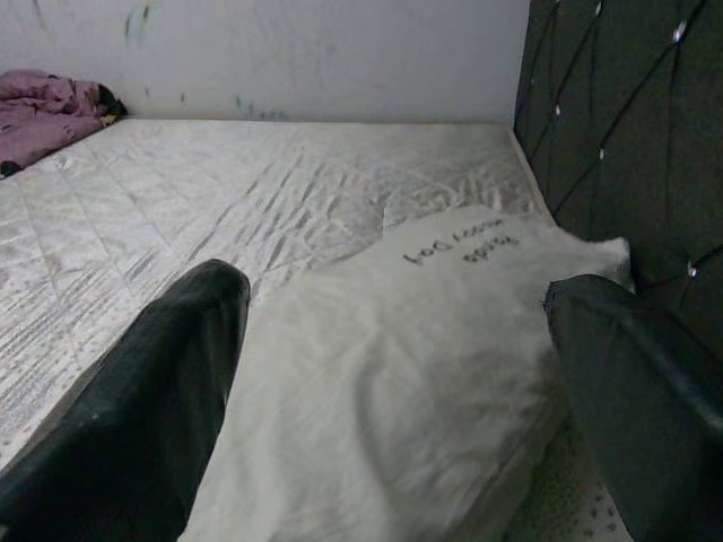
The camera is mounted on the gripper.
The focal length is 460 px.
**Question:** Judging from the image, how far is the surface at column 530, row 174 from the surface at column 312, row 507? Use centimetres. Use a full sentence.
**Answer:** A straight line from the surface at column 530, row 174 to the surface at column 312, row 507 would be 90.7cm long.

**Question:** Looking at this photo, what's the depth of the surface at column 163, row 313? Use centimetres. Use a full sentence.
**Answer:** Looking through the camera, the surface at column 163, row 313 is about 7.2cm away.

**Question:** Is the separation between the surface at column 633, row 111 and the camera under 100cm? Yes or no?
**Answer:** yes

